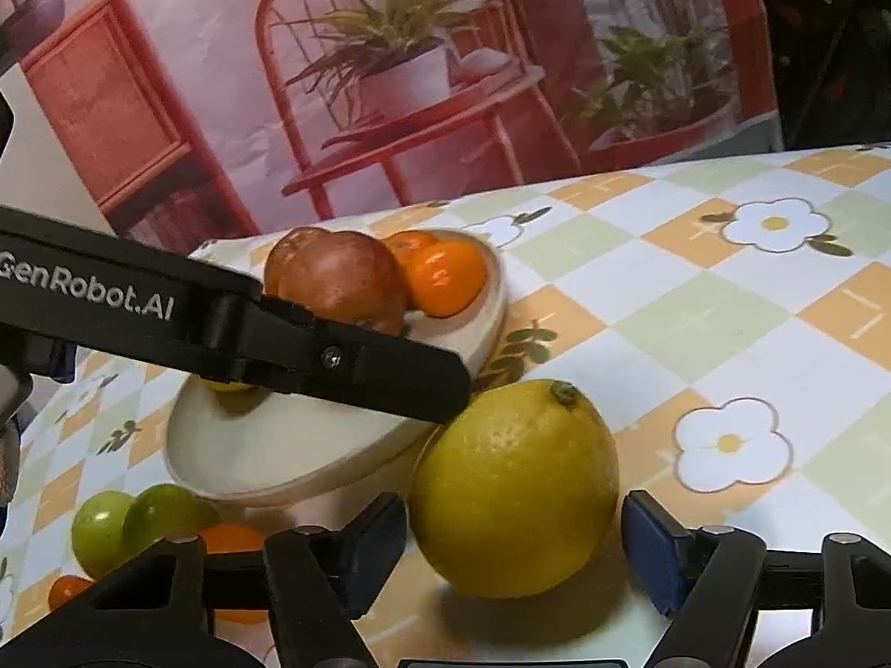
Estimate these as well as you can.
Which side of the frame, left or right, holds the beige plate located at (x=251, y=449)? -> left
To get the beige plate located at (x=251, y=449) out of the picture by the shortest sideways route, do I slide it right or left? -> left
